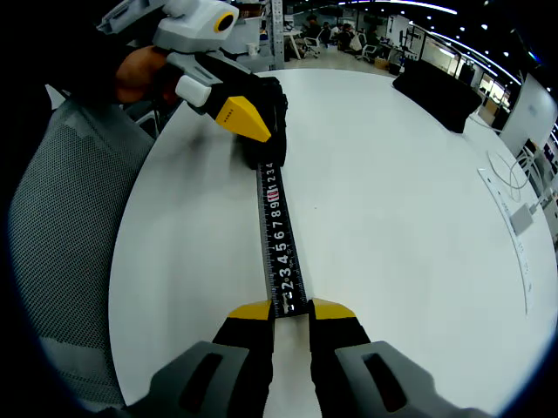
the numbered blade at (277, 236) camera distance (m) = 0.139
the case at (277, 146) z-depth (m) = 0.170
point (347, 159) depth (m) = 0.198
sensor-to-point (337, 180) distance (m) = 0.181
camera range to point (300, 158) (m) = 0.201
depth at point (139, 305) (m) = 0.118
